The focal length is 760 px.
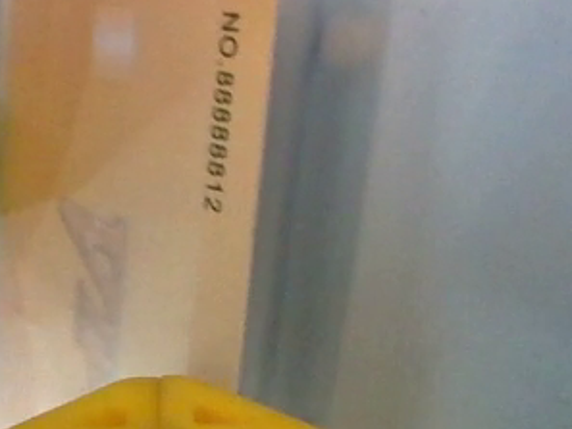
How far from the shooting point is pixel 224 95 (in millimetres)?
92

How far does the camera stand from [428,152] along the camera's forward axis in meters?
0.10

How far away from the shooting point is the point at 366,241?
102 millimetres

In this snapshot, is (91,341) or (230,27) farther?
(91,341)

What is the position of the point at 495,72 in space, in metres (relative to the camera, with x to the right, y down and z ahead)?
(0.024, -0.017, 0.090)

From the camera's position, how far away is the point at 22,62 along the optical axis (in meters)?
0.11

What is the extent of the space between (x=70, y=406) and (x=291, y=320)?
0.124ft

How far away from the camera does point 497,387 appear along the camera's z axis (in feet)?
0.32

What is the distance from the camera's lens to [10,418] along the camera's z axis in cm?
12.9

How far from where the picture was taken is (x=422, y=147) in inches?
3.79

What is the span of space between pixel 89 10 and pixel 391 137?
4.6 cm

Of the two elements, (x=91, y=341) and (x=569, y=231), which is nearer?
(x=569, y=231)

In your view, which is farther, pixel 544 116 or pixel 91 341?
pixel 91 341

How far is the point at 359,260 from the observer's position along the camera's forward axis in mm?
103

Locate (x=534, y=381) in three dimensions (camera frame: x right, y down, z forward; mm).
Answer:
(28, 19, 94)

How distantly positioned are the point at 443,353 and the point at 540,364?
1.1 centimetres

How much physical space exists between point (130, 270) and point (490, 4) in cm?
5.8
